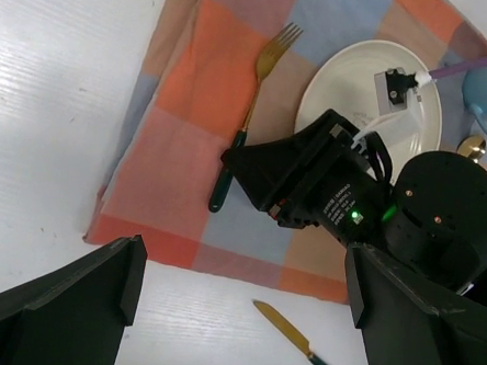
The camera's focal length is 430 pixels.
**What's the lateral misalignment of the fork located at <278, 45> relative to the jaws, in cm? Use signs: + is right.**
+2.1

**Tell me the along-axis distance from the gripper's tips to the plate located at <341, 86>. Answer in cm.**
30.7

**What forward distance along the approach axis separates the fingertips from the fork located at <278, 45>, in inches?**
11.8

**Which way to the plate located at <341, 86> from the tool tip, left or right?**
right

